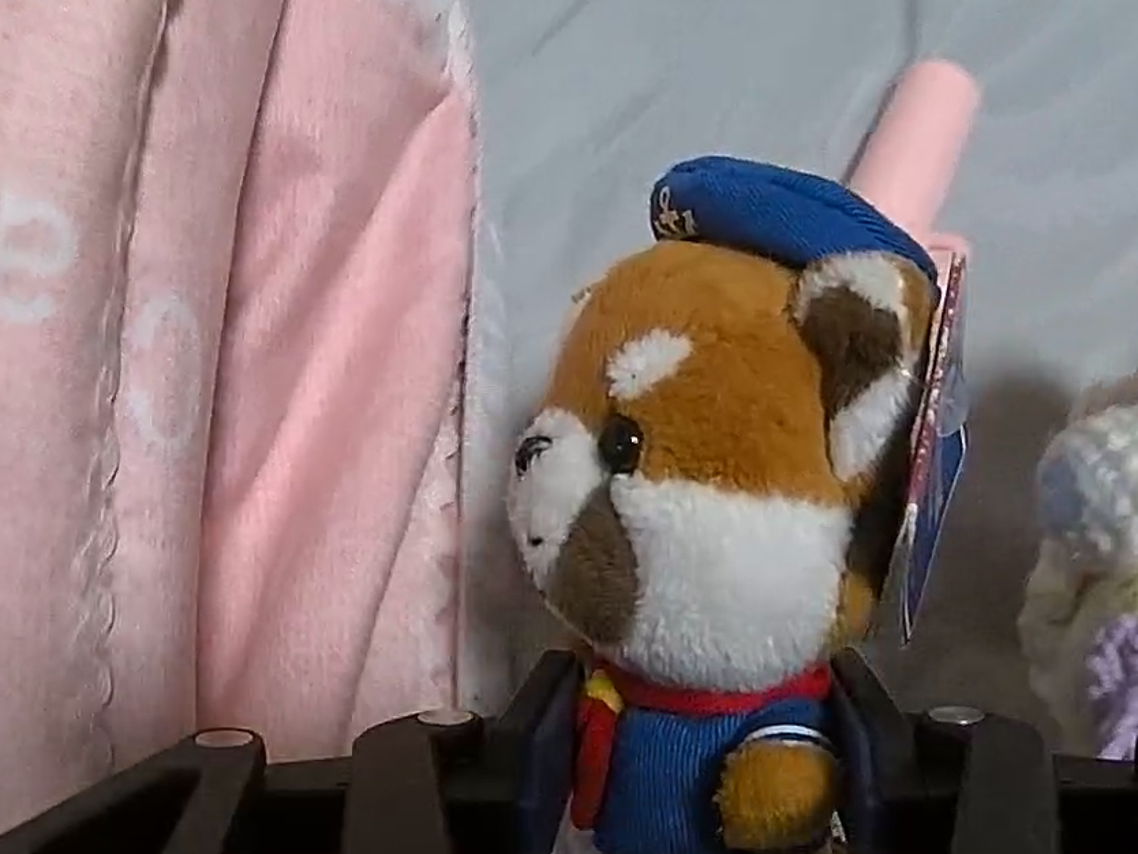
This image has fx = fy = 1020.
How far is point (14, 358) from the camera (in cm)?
12.3
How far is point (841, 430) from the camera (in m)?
0.116
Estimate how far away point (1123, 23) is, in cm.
35.9
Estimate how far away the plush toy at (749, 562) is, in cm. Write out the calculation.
Actual size ≈ 4.5 cm
Endpoints: (517, 543), (886, 574)
Apparent size = √((886 - 517)² + (574 - 543)²) = 370 px
Depth = focal length × actual size / apparent size = 1020 × 4.5 / 370 = 12.4 cm
